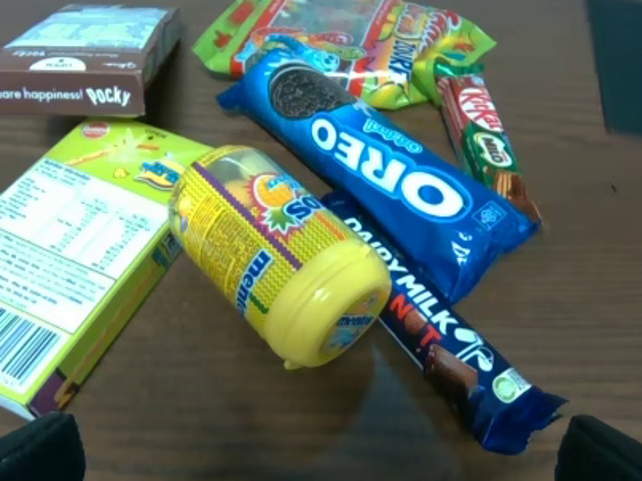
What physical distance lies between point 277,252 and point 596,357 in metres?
0.155

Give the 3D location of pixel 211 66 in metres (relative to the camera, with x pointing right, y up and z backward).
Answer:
(-0.068, 0.108, -0.325)

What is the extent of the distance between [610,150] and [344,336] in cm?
23.2

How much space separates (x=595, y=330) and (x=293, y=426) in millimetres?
148

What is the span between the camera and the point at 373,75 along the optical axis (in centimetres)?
31.5

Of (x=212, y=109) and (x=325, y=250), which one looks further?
(x=212, y=109)

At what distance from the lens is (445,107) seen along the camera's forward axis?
321 millimetres

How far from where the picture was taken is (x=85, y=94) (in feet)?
0.819

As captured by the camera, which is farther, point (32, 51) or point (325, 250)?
point (32, 51)

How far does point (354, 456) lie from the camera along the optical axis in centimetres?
19.8

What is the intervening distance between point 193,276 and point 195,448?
0.081 metres

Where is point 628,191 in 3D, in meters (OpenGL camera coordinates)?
(0.180, 0.028, -0.303)

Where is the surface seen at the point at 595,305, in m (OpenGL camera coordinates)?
(0.133, -0.031, -0.251)

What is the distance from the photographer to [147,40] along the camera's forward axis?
0.909 ft

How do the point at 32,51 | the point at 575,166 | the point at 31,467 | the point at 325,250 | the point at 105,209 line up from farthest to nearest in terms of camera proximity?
the point at 575,166 → the point at 32,51 → the point at 105,209 → the point at 325,250 → the point at 31,467

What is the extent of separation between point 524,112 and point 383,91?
10.0 cm

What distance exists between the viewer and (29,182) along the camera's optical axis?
0.240 meters

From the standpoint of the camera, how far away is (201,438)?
19.8 cm

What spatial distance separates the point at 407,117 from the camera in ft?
1.086

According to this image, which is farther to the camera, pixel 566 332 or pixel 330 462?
pixel 566 332

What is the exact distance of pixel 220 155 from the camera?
219mm

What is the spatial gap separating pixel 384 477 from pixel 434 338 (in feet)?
0.186

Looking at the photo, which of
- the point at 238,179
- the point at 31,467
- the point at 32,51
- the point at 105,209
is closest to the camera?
the point at 31,467
